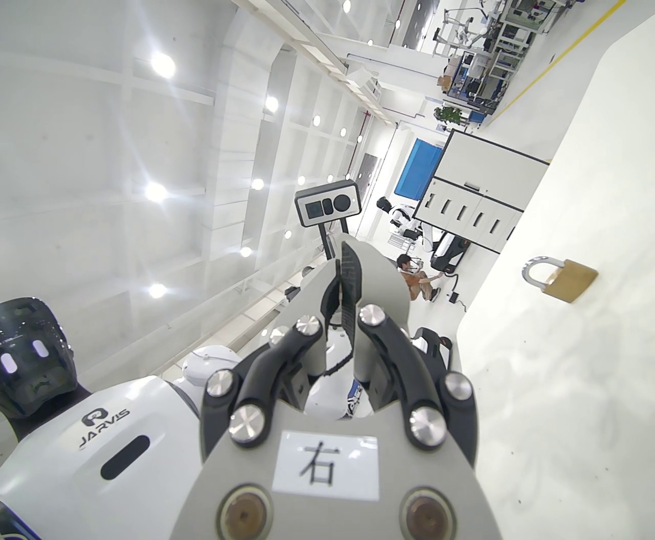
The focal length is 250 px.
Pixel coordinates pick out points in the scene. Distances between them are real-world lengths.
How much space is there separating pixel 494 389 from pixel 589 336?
0.168m

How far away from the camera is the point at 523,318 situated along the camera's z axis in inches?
14.32

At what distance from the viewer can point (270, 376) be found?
0.251 ft

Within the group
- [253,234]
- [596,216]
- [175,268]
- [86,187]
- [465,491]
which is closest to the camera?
[465,491]

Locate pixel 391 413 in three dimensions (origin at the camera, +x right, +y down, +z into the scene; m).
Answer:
(0.017, 0.046, 0.069)

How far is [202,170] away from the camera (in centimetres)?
391.4

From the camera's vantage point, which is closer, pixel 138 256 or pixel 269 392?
pixel 269 392

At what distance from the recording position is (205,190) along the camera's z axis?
158.03 inches

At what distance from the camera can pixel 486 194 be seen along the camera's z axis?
1.842 metres

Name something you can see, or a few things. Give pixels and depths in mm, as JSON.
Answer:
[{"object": "padlock", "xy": [563, 280], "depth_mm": 269}]

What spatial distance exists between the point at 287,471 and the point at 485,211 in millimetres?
2226

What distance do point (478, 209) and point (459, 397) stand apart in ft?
7.117

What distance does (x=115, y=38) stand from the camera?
86.92 inches

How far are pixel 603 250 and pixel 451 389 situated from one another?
325 millimetres

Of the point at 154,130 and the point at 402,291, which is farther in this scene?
the point at 154,130

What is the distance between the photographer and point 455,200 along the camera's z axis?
1922 mm

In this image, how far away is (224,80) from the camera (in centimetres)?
339.8

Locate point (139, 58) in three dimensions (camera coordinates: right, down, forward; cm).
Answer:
(-209.4, -214.6, 244.2)
